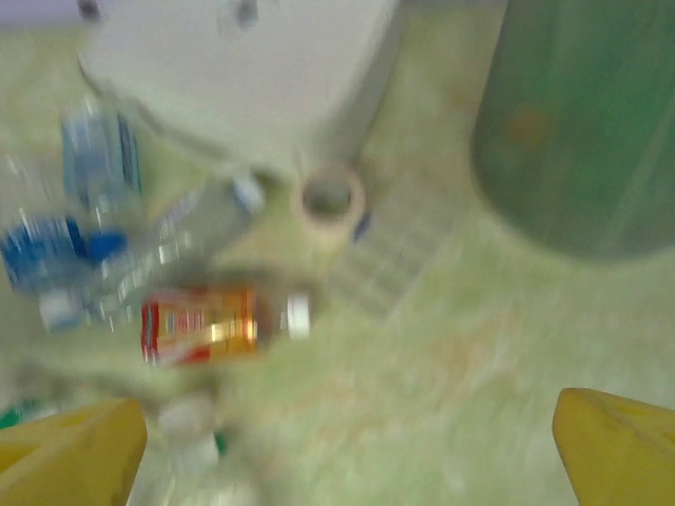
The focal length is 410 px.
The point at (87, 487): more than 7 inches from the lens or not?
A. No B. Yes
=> A. No
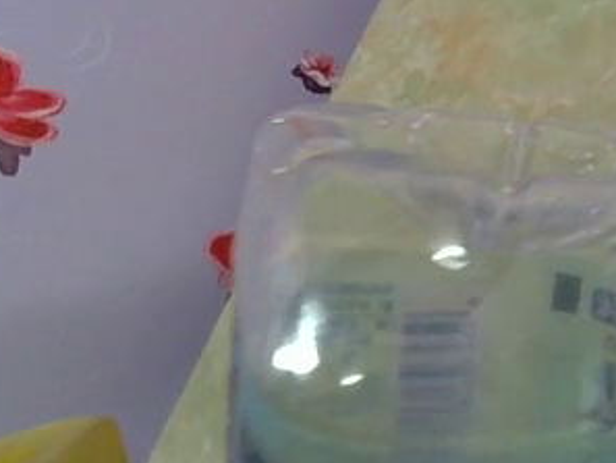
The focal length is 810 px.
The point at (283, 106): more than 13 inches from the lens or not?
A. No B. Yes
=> B. Yes
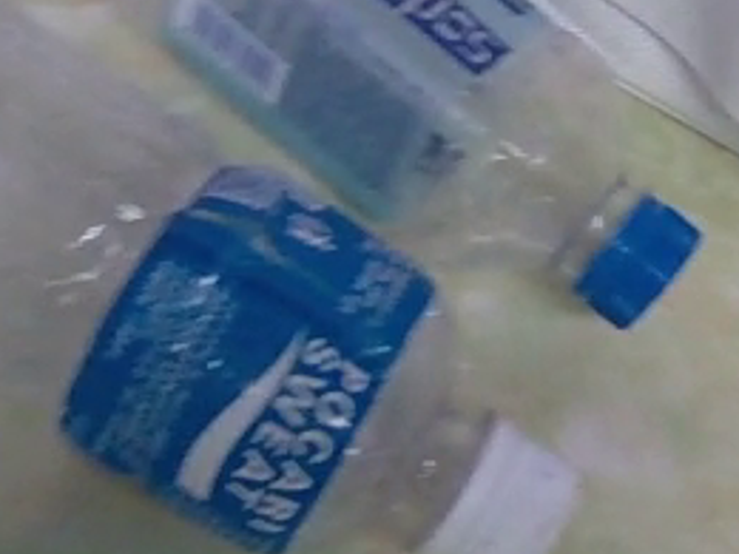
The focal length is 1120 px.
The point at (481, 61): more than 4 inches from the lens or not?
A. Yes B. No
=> A. Yes
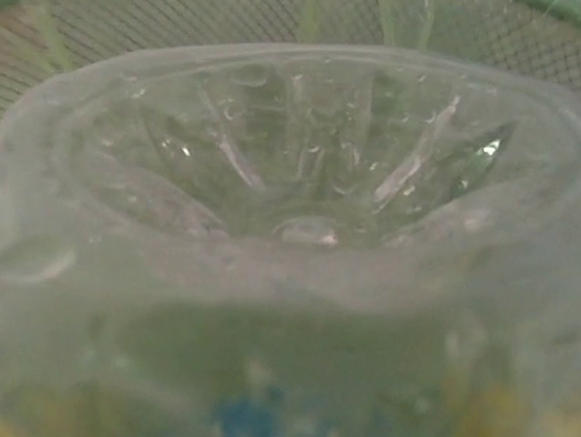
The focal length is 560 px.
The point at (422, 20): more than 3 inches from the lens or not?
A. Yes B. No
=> A. Yes
